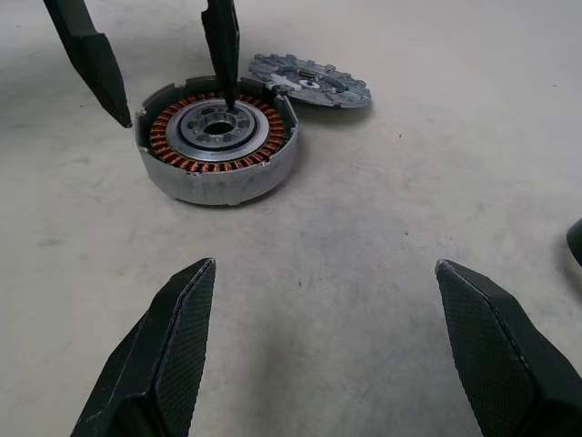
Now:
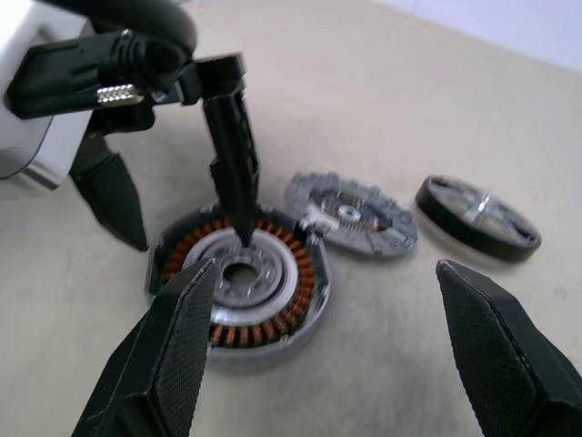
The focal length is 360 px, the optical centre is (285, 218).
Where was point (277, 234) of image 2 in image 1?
moved
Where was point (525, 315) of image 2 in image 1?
on the gripper
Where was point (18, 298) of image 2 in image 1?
[74, 263]
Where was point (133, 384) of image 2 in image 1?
on the gripper
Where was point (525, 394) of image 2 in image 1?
on the gripper
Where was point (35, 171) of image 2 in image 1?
moved
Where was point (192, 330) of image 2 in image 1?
on the gripper
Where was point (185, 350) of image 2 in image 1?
on the gripper
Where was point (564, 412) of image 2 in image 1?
on the gripper
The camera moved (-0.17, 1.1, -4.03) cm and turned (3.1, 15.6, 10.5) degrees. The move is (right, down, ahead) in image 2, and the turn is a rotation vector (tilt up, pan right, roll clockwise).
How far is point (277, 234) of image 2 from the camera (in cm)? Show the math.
Same point in image 1: it moved, so can't triangulate
Estimated depth: about 19.9 cm
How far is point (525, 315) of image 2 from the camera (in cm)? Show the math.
Same point in image 1: it moves with the camera, so can't triangulate
Estimated depth: about 7.4 cm
